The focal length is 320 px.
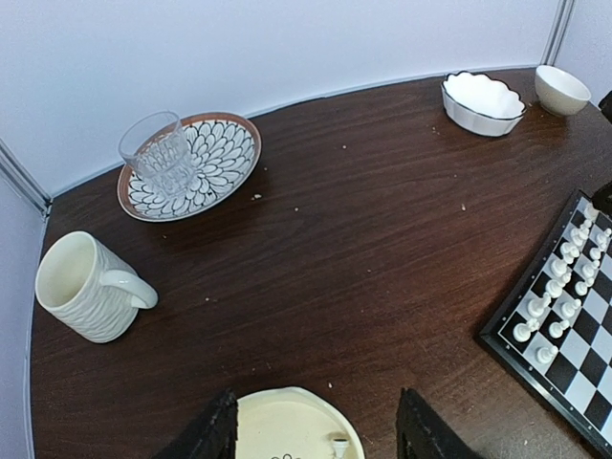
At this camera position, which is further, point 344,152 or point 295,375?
point 344,152

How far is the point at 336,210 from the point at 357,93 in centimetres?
26.0

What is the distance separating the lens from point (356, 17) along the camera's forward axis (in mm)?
429

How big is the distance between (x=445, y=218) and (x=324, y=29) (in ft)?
1.13

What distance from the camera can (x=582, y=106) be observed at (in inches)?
15.86

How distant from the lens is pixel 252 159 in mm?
390

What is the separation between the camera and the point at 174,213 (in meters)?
0.37

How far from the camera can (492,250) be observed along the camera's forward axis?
1.058 ft

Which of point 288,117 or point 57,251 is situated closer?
point 57,251

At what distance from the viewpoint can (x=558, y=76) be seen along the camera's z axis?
44.9cm

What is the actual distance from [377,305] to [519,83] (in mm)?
574

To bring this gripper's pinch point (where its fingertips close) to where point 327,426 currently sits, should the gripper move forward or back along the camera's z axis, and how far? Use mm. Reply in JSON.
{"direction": "forward", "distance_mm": 142}

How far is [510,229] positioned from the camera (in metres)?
0.34

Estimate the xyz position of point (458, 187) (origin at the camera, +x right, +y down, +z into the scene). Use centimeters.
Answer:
(18.1, -6.4, 37.6)

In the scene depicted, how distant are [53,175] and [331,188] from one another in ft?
1.65

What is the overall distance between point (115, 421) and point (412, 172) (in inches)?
17.73

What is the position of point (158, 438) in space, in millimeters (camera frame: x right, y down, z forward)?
(-149, 190, 241)

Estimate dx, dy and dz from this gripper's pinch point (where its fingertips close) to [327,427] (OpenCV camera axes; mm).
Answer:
(9, 103, 141)

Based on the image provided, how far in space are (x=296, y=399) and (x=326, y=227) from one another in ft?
0.61

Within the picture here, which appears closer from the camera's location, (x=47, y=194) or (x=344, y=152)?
(x=344, y=152)

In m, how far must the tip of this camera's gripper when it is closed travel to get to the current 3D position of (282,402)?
0.18

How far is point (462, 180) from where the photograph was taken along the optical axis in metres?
0.38

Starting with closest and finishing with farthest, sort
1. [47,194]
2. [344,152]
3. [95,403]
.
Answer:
1. [95,403]
2. [344,152]
3. [47,194]

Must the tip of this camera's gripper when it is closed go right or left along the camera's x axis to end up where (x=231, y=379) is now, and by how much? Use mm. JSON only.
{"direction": "left", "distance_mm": 78}

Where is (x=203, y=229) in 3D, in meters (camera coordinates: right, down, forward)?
(-0.134, -0.011, 0.371)

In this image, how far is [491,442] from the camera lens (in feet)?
0.71

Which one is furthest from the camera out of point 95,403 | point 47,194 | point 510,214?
point 47,194
